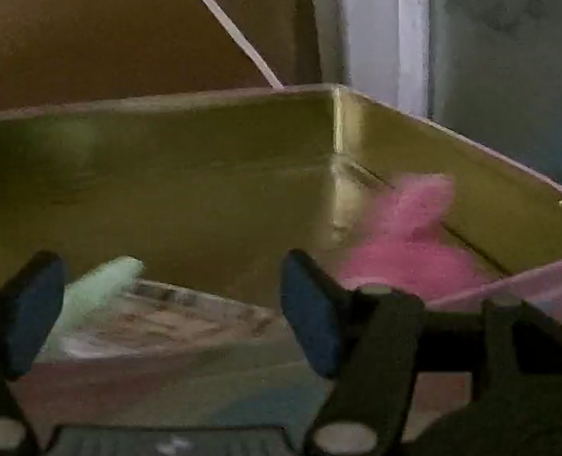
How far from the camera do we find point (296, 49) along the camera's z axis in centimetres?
50.3

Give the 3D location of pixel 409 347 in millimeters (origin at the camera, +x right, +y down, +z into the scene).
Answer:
(18, 17, 80)

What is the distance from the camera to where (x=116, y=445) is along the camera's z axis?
0.188ft

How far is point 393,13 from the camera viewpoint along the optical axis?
0.54m

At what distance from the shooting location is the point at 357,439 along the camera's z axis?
0.204 feet

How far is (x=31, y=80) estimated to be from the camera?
43.2 centimetres

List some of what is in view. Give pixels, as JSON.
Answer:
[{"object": "pink tin box", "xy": [536, 296]}]

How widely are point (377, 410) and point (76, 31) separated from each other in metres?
0.44

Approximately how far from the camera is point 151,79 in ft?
1.52

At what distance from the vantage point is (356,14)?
54.3cm

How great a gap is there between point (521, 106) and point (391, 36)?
0.561 ft

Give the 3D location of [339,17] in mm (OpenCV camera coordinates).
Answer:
(60, -196, 540)

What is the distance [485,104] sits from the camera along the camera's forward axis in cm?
46.9
